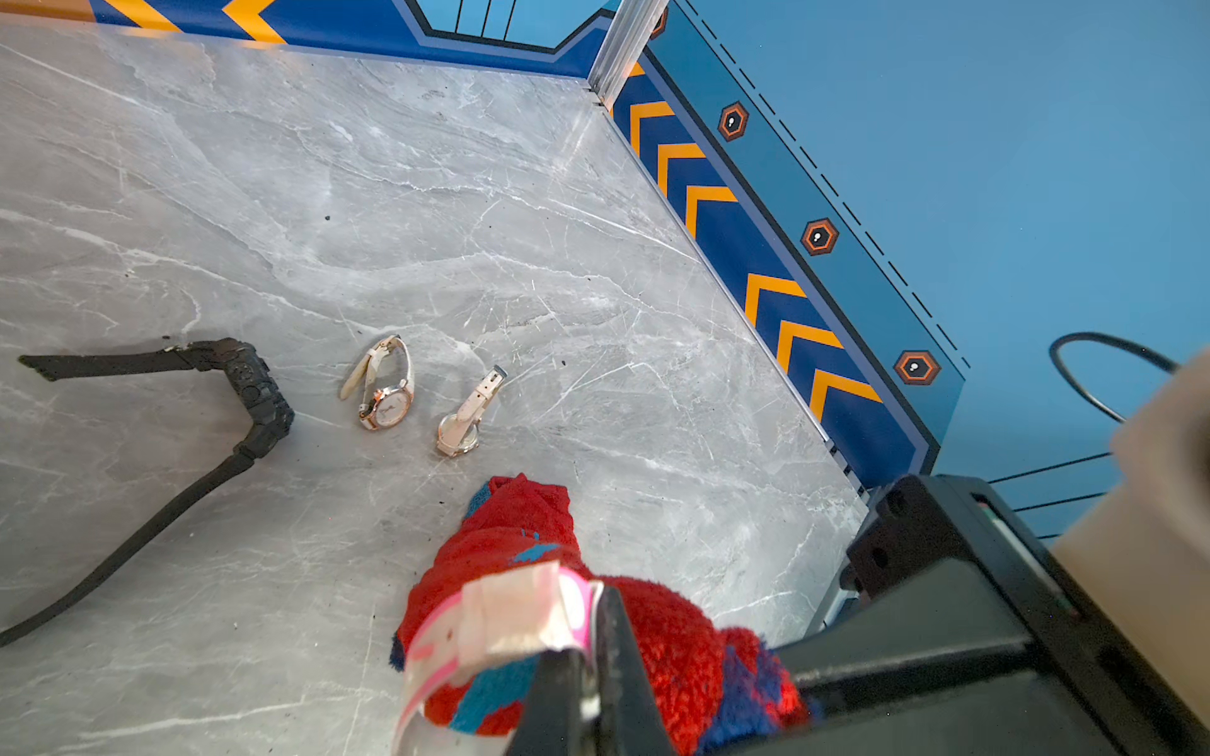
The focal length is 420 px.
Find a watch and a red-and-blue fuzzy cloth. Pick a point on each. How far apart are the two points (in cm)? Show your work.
Watch: pixel (384, 407), depth ≈ 29.3 cm
Red-and-blue fuzzy cloth: pixel (725, 691), depth ≈ 9.2 cm
Gap in the image plane ≈ 17.7 cm
Depth gap = 29.3 - 9.2 = 20.1 cm
Total distance = √(gap in the image plane² + depth gap²) = √(17.7² + 20.1²) = 26.8 cm
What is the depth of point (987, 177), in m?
0.44
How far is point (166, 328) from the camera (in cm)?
26.8
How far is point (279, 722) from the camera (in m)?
0.22
